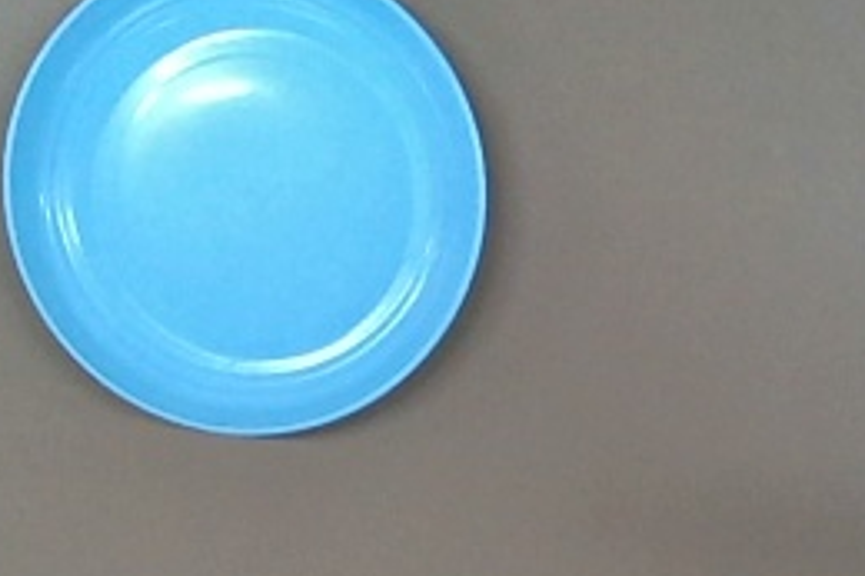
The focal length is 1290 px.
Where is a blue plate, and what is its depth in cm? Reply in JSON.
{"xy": [247, 181], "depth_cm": 54.8}
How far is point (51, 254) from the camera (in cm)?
54.6
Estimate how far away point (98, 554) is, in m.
0.59
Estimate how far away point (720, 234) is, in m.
0.56
